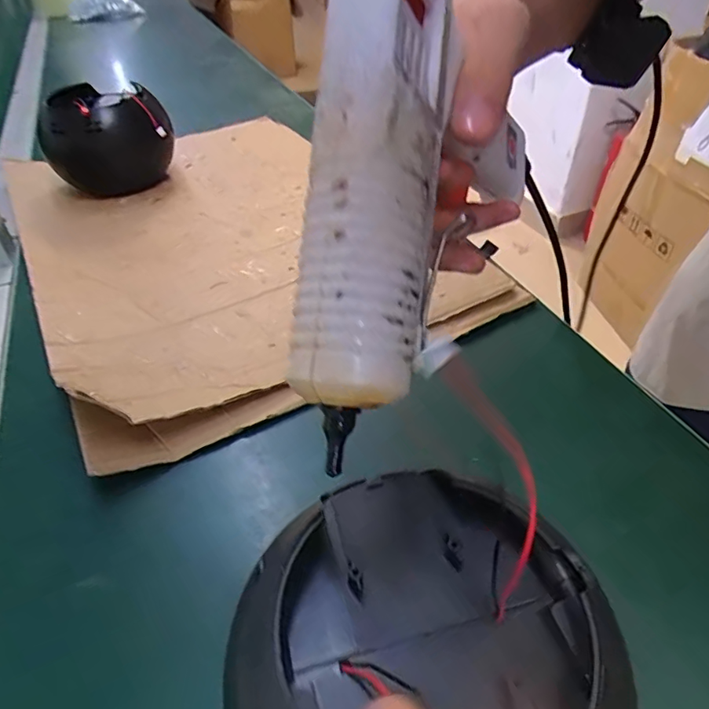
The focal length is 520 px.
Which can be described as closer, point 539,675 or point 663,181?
point 539,675

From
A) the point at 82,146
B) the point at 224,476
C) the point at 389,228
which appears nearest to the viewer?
the point at 389,228

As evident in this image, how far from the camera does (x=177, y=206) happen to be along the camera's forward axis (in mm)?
538

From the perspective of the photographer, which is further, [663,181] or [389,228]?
[663,181]

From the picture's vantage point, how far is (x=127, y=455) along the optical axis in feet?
0.998

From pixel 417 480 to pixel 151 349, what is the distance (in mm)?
246

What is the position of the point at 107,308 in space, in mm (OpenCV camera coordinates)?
(-192, -36, 406)

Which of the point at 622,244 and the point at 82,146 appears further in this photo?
the point at 622,244

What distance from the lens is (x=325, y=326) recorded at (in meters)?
0.147

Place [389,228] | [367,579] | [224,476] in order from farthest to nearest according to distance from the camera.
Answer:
[224,476] → [367,579] → [389,228]

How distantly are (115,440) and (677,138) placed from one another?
1300mm

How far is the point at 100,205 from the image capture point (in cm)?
54.2

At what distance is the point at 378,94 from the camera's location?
0.501ft

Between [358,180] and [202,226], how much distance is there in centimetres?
39.0

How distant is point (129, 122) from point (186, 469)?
398 mm

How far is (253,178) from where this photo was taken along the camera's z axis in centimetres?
57.8

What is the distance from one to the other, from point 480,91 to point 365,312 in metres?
0.103

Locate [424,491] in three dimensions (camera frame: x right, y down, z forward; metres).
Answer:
(0.028, 0.055, 0.209)

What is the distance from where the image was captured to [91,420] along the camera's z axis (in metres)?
0.316

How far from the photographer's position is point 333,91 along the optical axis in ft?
0.516

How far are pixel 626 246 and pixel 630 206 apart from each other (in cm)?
10.6

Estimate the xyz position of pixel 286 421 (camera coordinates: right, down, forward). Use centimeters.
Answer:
(-4.4, 4.3, 33.4)

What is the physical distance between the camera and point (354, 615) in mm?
181
